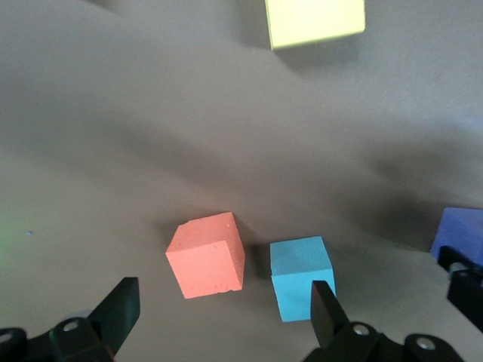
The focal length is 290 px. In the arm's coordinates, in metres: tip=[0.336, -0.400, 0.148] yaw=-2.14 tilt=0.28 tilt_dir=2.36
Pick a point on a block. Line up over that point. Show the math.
Block: pixel (300, 262)
Going straight down, the gripper lands at: (242, 189)
Offset right in the picture ≈ 0.060 m
Offset up in the picture ≈ -0.064 m
Picture right, in the arm's axes = (cos(yaw), sin(yaw)) = (cos(-2.14), sin(-2.14)) = (-0.539, -0.842)
Picture up, in the arm's axes = (-sin(yaw), cos(yaw)) = (0.842, -0.539)
Move = offset right × picture right + offset up × picture up = 0.060 × (-0.539, -0.842) + (-0.064) × (0.842, -0.539) = (-0.086, -0.016) m
Goal = tip + move = (0.336, -0.400) + (-0.086, -0.016) = (0.250, -0.416) m
Distance to move = √((-0.086)² + (-0.016)²) = 0.087 m
Already lined up (within 0.02 m)? 0.087 ≥ 0.02, so no
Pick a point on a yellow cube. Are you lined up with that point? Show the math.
Yellow cube: pixel (297, 22)
Going straight down, the gripper lands at: (242, 189)
Offset right in the picture ≈ 0.045 m
Offset up in the picture ≈ 0.148 m
Picture right, in the arm's axes = (cos(yaw), sin(yaw)) = (cos(-2.14), sin(-2.14)) = (-0.539, -0.842)
Picture up, in the arm's axes = (-sin(yaw), cos(yaw)) = (0.842, -0.539)
Move = offset right × picture right + offset up × picture up = 0.045 × (-0.539, -0.842) + 0.148 × (0.842, -0.539) = (0.100, -0.118) m
Goal = tip + move = (0.336, -0.400) + (0.100, -0.118) = (0.436, -0.518) m
Distance to move = √(0.100² + (-0.118)²) = 0.155 m
Lined up (within 0.02 m)? 0.155 ≥ 0.02, so no
